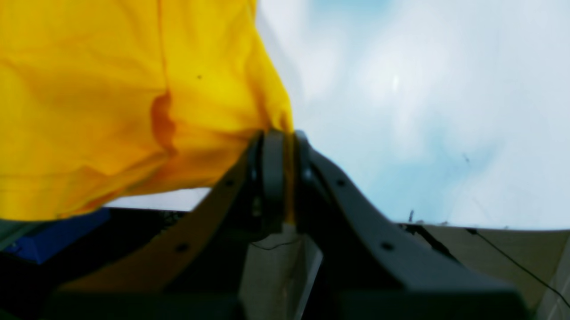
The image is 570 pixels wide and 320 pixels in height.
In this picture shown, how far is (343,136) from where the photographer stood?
140mm

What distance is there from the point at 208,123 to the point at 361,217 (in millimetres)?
95

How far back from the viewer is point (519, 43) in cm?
12.8

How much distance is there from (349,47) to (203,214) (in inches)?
4.28

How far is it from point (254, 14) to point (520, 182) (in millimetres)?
186

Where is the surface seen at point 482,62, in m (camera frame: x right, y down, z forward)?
(0.106, -0.053, 0.130)

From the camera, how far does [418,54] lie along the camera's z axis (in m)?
0.127

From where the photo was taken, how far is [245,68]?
124 millimetres

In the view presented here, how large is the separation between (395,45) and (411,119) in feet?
0.133

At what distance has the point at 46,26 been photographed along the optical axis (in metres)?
0.126

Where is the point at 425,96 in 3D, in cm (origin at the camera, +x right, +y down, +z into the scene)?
(7.7, -3.5, 13.3)

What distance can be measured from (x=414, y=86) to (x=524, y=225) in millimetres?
122

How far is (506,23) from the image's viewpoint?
0.125 meters

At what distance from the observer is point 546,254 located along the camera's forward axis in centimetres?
102.9

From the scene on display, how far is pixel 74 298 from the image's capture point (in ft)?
0.123

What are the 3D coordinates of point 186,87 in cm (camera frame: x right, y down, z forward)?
(-5.2, -3.8, 12.8)

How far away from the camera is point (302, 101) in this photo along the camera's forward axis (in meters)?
0.135

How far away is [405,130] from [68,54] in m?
0.186
